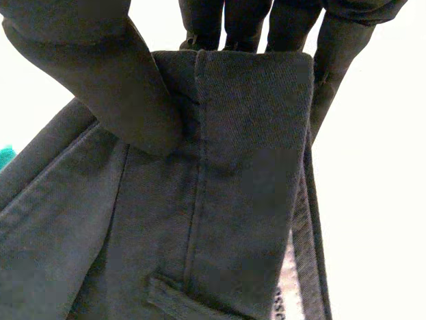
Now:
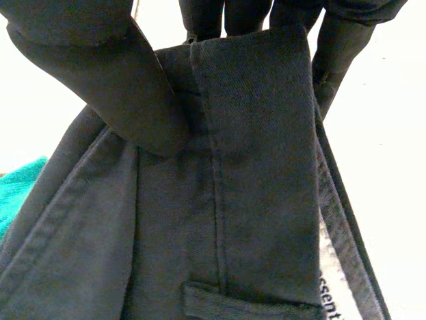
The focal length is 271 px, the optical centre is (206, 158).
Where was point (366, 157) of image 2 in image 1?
[334, 164]
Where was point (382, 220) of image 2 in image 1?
[346, 227]
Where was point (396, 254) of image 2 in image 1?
[356, 259]
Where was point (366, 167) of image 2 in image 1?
[334, 174]
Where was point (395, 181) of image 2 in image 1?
[360, 189]
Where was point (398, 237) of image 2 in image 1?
[359, 243]
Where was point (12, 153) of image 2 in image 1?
out of view
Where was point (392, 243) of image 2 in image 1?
[353, 249]
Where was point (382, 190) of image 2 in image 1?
[348, 197]
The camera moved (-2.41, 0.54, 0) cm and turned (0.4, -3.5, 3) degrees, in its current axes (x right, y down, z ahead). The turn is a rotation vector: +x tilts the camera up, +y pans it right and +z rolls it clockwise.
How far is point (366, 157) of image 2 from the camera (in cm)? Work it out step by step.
Same point in image 1: (334, 164)
Lens distortion: small
Without the rotation = (334, 164) rotated by (-0.4, 3.5, -3) degrees = (355, 159)
Parallax in x = 355 - 366 = -11 px
Pixels from centre = 355 - 206 = 149 px
Depth = (focal length * move right - pixels from centre * move ahead) / parallax = (271 * (-2.41) - 149 * 0) / (-11) = (-653.11 - 0) / (-11) = -653.11 / (-11) = 59.4 cm
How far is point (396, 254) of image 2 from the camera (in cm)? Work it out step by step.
Same point in image 1: (356, 259)
Lens distortion: small
Without the rotation = (356, 259) rotated by (-0.4, 3.5, -3) degrees = (384, 256)
Parallax in x = 384 - 396 = -12 px
Pixels from centre = 384 - 206 = 178 px
Depth = (focal length * move right - pixels from centre * move ahead) / parallax = (271 * (-2.41) - 178 * 0) / (-12) = (-653.11 - 0) / (-12) = -653.11 / (-12) = 54.4 cm
